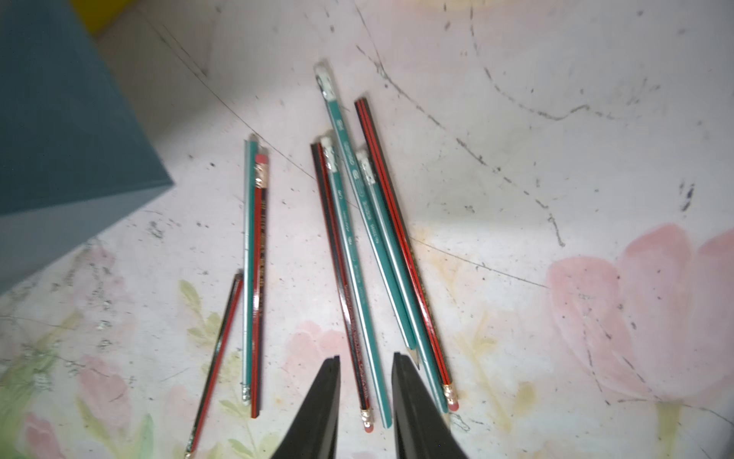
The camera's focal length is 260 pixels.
(1) Work out whether the pencils located at [250, 278] or the spot at pixel [332, 375] is the more distant one.
a. the spot at pixel [332, 375]
b. the pencils located at [250, 278]
Solution: b
(2) Depth-wise, how much farther is the spot at pixel [496, 313] than the spot at pixel [569, 145]?
a. 4.6 centimeters
b. 2.5 centimeters
Solution: b
(3) how far away is the spot at pixel [613, 250] from the camera in this shot
a. 13.9 centimeters
b. 35.9 centimeters
c. 22.3 centimeters
d. 57.7 centimeters
Solution: a
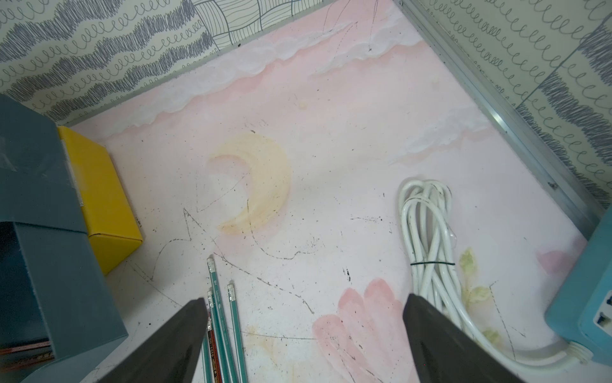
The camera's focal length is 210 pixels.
(4) Work out whether the spot at pixel [128, 243] or the spot at pixel [181, 36] is the more distant one.
a. the spot at pixel [181, 36]
b. the spot at pixel [128, 243]
Solution: a
(5) Depth-wise, how much farther is the spot at pixel [178, 43] than the spot at pixel [167, 293]?
a. 5.3 centimeters
b. 12.4 centimeters
c. 18.9 centimeters
d. 8.1 centimeters
Solution: b
(6) how far away is the spot at pixel [200, 228] from the camera in this shot
a. 31.5 centimeters
b. 78.0 centimeters
c. 49.6 centimeters
Solution: a
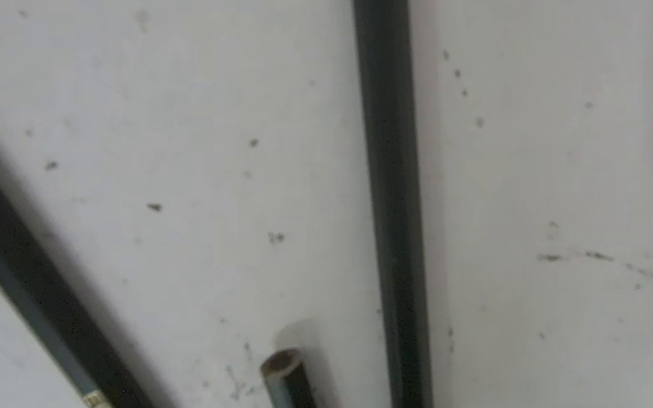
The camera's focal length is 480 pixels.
(7) how far away is the black pencil located at [389, 156] from the camera in this shot
a. 14.7 centimeters
b. 3.4 centimeters
c. 7.0 centimeters
Solution: c
